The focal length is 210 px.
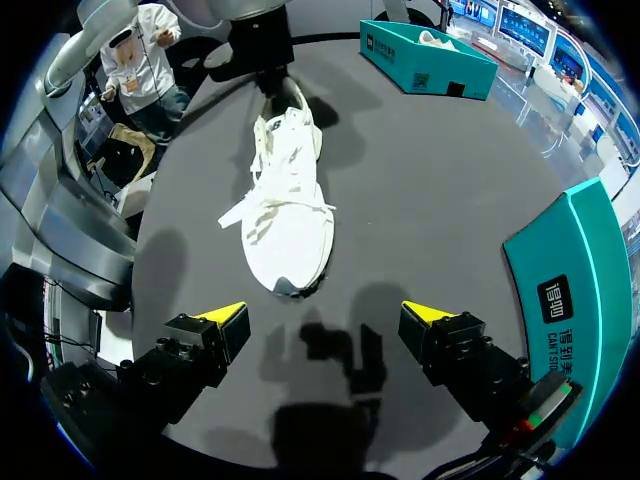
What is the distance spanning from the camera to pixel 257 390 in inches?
7.33

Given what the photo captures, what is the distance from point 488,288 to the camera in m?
0.211

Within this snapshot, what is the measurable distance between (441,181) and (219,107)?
55.9 cm

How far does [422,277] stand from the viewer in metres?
0.231

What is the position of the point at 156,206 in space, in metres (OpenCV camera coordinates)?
(-0.333, -0.047, 0.323)

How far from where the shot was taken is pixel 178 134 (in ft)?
1.406

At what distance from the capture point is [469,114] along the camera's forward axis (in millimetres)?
369

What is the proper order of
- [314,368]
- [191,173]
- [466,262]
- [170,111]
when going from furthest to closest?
[170,111] → [191,173] → [466,262] → [314,368]

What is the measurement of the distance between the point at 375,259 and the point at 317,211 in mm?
91

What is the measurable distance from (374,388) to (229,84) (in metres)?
0.830

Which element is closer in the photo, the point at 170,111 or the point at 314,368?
the point at 314,368

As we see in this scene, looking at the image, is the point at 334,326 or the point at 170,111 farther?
the point at 170,111

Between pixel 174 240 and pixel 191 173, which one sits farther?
pixel 191 173

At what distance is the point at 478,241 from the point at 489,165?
0.177m

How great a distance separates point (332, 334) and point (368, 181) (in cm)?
21.1

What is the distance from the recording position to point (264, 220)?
22.3cm

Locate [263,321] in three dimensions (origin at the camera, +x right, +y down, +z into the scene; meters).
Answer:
(-0.071, 0.107, 0.225)

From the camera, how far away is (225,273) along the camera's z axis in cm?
25.5

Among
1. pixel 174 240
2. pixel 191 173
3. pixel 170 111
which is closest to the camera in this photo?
pixel 174 240

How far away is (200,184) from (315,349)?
326 mm

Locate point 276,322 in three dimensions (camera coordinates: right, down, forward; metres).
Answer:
(-0.055, 0.106, 0.224)

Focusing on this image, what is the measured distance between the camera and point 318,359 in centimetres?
20.1

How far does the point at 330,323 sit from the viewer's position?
0.718ft
